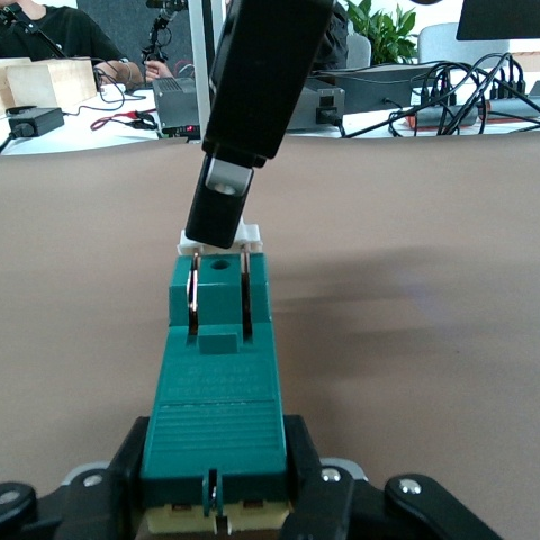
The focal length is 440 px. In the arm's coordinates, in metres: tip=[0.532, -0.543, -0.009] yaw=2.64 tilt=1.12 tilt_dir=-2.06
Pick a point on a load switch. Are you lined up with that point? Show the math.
Load switch: pixel (219, 370)
Going straight down, the gripper lands at: (221, 439)
Offset right in the image ≈ 0.001 m
Offset up in the image ≈ 0.004 m
Image right, in the arm's axes = (cos(yaw), sin(yaw)) = (cos(2.64), sin(2.64)) = (-0.877, 0.481)
Image up, in the arm's axes = (-sin(yaw), cos(yaw)) = (-0.481, -0.877)
Move = offset right × image right + offset up × image up = 0.001 × (-0.877, 0.481) + 0.004 × (-0.481, -0.877) = (-0.003, -0.003) m
Target = tip + move = (0.532, -0.543) + (-0.003, -0.003) = (0.529, -0.546) m
Distance to move = √((-0.003)² + (-0.003)²) = 0.004 m
Lined up (within 0.02 m)? 0.004 < 0.02, so yes
